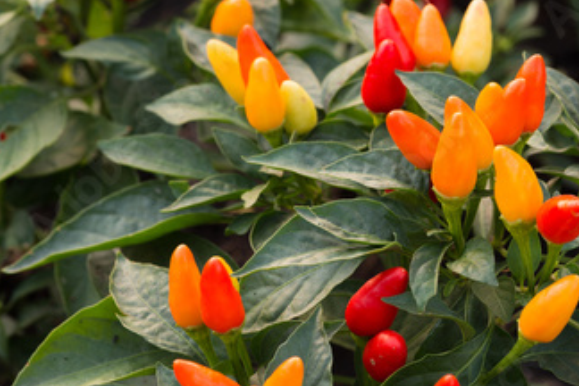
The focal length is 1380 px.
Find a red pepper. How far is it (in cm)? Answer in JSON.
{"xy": [383, 79], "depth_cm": 43.2}
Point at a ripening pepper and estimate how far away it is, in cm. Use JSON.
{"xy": [454, 161], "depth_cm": 38.9}
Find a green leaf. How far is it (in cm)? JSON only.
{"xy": [115, 224], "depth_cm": 47.8}
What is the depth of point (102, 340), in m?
0.446
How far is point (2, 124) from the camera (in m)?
0.545
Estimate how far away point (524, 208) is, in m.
0.393
